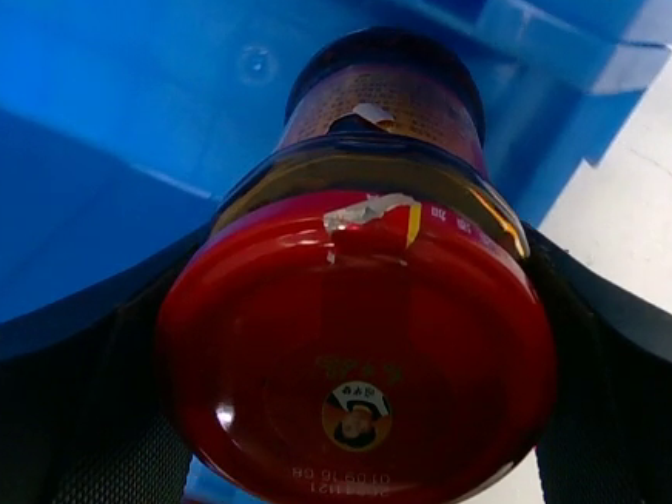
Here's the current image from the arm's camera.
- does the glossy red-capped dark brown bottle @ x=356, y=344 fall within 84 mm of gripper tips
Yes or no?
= Yes.
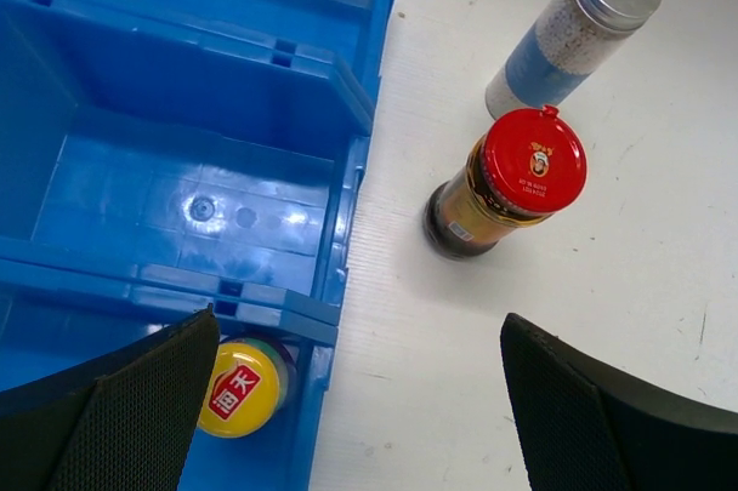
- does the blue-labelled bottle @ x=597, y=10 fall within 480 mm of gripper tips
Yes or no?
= Yes.
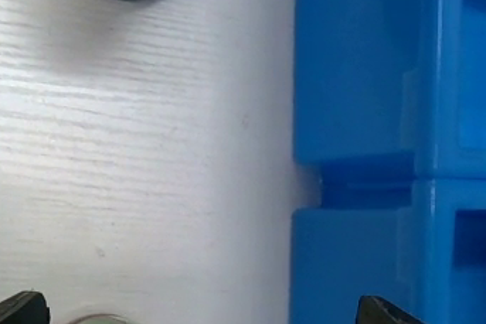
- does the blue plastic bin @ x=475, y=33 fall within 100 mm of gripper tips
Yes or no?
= No.
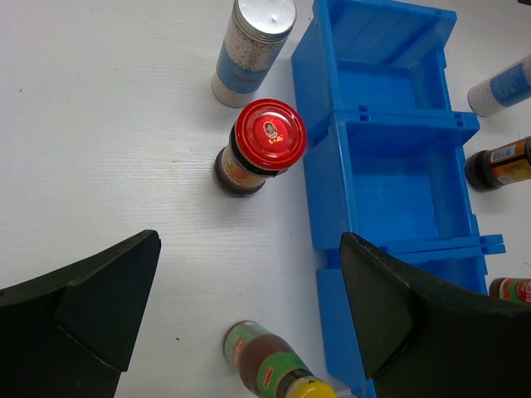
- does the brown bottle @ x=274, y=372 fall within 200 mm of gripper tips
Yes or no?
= Yes.
